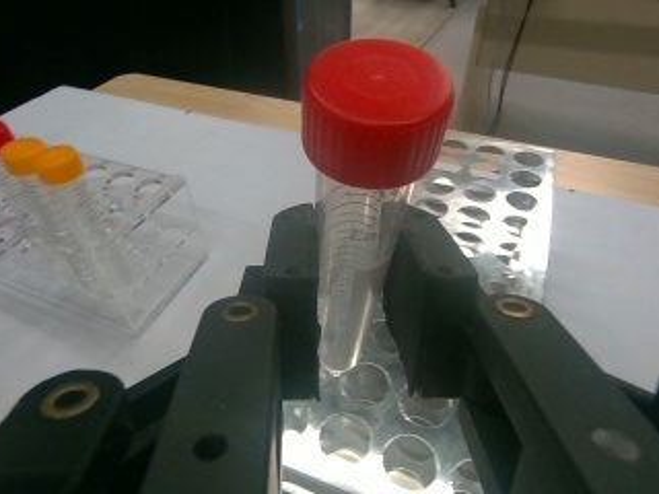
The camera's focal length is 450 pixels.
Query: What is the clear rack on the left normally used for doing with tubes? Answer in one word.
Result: Holding
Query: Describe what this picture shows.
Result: A black gripper holds a clear plastic tube with a red screw cap above a metal rack with round holes, with a clear rack of orange-capped tubes to the left on a white surface.
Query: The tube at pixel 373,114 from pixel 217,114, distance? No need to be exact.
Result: 53 centimeters.
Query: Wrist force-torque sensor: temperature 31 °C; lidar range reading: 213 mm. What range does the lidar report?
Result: The lidar reports a range of 213 mm.
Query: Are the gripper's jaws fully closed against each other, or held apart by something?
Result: The gripper is partly open, with its jaws closed around a clear tube with a red cap.
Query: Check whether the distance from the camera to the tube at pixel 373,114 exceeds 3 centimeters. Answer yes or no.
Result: Yes.
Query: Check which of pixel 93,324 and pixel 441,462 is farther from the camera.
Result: Pixel 93,324.
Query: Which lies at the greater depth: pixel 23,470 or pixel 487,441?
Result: Pixel 487,441.
